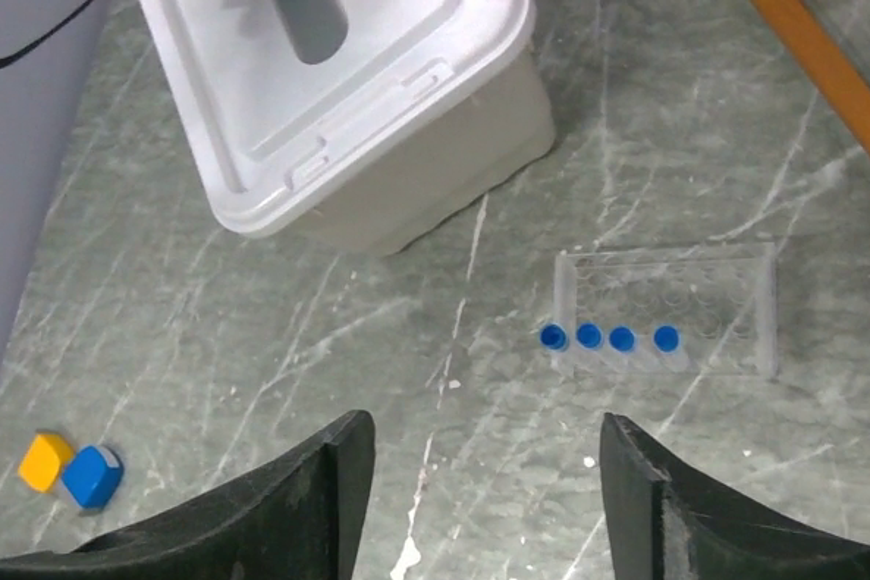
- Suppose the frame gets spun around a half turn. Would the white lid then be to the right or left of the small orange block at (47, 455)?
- left
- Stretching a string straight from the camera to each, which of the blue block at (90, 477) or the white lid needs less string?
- the white lid
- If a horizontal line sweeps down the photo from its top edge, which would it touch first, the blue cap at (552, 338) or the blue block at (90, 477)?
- the blue cap
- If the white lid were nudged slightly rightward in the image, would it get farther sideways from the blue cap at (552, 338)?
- no
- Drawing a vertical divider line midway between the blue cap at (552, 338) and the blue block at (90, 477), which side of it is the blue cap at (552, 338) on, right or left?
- right
